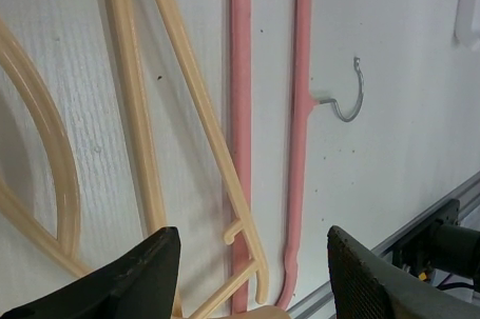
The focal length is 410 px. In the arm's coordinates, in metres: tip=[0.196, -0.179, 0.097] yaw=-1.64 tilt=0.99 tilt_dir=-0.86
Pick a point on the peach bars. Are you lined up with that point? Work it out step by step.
Peach bars: at (147, 141)
Going straight down, the gripper lands at: (125, 195)
Gap right in the picture ≈ 0.012 m
Gap up in the picture ≈ 0.027 m
Picture right, in the arm's axes = (cos(yaw), sin(yaw)) = (cos(-1.64), sin(-1.64)) = (-0.069, -0.998)
Picture up, in the arm's axes = (-sin(yaw), cos(yaw)) = (0.998, -0.069)
Move = gap right · picture right + gap up · picture up = 0.012 · (-0.069, -0.998) + 0.027 · (0.998, -0.069) = (0.026, -0.014) m
New position = tip + move = (0.196, -0.179) + (0.026, -0.014) = (0.222, -0.193) m
Length of the move = √(0.026² + (-0.014)²) = 0.030 m
Lined up (within 0.02 m)? 0.030 ≥ 0.02, so no
